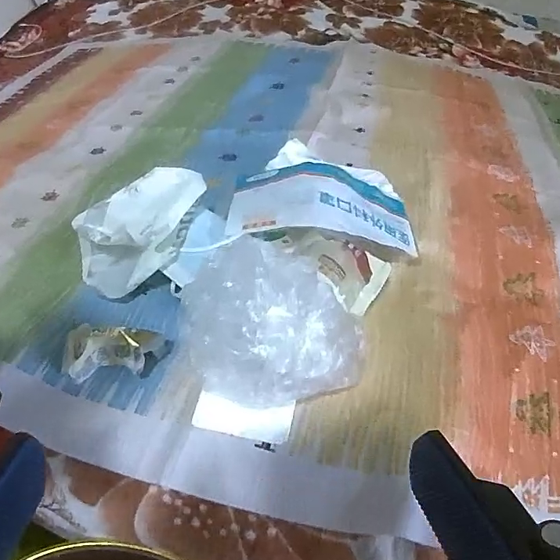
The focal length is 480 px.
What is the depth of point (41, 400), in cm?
33.6
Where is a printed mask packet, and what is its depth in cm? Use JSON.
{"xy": [327, 204], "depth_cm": 36.8}
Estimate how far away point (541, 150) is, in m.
0.55
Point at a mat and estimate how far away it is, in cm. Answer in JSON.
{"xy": [508, 282], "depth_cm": 38.5}
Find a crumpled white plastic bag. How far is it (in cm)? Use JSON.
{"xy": [139, 226], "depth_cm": 37.9}
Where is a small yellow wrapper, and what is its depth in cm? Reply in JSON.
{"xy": [108, 348], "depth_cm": 33.9}
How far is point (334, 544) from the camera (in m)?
0.26
